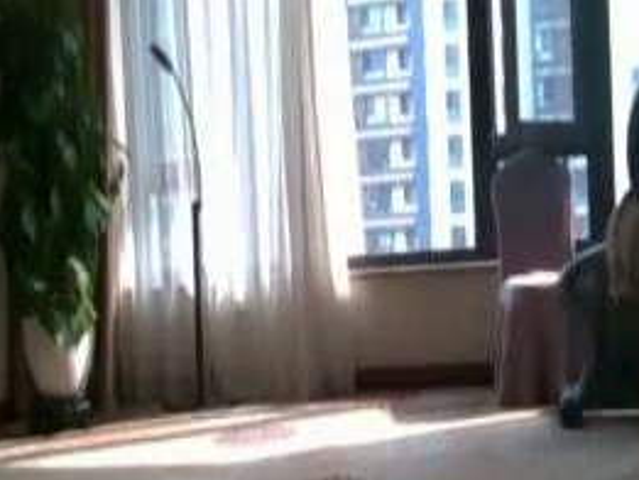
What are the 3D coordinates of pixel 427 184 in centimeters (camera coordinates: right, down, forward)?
(59.2, -22.1, 431.3)

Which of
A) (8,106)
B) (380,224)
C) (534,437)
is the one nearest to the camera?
(534,437)

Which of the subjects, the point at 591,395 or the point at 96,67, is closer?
the point at 591,395

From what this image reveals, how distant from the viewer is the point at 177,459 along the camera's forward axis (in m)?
3.143

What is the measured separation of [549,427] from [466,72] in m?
1.711

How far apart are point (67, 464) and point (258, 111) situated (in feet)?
5.700

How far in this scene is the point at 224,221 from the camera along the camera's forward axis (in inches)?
172.07

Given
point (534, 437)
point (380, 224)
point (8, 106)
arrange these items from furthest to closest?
point (380, 224) > point (8, 106) > point (534, 437)

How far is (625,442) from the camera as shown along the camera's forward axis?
2771 millimetres

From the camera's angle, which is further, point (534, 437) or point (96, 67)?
point (96, 67)

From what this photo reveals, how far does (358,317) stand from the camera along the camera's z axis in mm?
4250

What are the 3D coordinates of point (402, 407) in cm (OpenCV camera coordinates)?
(39.5, 59.2, 369.2)

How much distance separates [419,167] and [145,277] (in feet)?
5.158

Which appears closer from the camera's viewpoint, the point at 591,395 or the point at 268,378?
the point at 591,395

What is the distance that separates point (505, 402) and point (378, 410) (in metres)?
0.587

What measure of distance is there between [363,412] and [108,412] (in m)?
1.478

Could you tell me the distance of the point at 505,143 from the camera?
4.200 m

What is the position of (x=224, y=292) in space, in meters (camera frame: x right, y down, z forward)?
(-0.505, 0.219, 4.362)

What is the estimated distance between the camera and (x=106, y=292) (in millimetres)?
4484

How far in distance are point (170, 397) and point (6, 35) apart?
1607mm

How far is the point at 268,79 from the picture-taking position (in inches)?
169.99

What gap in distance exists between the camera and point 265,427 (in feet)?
11.762

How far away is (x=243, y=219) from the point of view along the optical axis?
434.1cm
